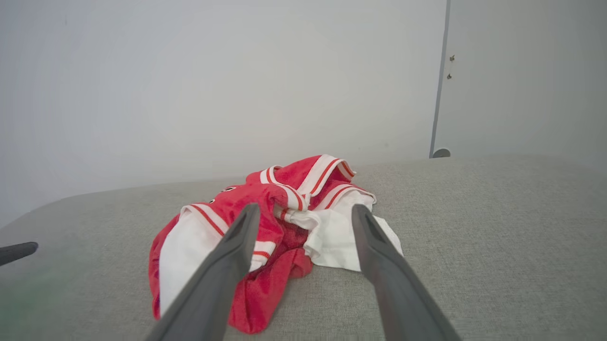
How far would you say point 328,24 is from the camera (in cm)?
45.1

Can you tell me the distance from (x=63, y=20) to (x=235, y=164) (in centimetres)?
48.4

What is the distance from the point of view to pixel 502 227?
8.91 inches

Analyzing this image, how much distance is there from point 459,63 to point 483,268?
0.496 metres

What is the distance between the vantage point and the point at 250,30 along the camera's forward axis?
46.7 centimetres

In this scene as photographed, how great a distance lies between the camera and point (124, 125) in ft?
1.947

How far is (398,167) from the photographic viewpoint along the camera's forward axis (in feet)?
1.209

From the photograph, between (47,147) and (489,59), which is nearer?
(489,59)

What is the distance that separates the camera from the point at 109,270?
0.257 meters

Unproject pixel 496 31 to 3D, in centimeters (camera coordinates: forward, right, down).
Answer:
(46.6, 40.3, -29.1)

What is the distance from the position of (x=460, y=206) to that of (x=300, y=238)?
187 mm

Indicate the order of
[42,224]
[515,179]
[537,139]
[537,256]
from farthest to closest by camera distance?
[537,139] > [42,224] > [515,179] > [537,256]

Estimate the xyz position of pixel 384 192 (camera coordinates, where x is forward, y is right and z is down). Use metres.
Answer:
(0.305, 0.107, 0.028)

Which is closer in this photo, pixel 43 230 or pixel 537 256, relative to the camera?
pixel 537 256

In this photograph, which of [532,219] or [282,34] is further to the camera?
[282,34]

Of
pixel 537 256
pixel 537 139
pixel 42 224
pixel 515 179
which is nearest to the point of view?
pixel 537 256

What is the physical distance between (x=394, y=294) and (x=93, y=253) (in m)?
0.369

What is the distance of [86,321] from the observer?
207mm

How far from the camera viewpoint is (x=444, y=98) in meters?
0.551

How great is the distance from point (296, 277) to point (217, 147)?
0.467 metres

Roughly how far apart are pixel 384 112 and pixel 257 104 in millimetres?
285

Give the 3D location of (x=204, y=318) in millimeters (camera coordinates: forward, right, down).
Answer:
(63, -26, 40)

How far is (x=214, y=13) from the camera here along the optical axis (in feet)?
1.502
